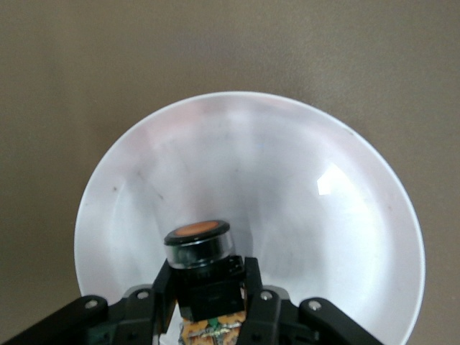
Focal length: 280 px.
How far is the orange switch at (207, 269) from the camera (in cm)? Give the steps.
True span ≈ 3.6 cm
Endpoints: (174, 278), (242, 261)
Apparent span = √((242 − 174)² + (278 − 261)²) = 70 px
Depth = focal length × true span / apparent span = 280 × 3.6 / 70 = 14.4 cm
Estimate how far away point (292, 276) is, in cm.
16.0
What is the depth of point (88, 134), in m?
0.17
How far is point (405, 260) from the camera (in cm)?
14.1
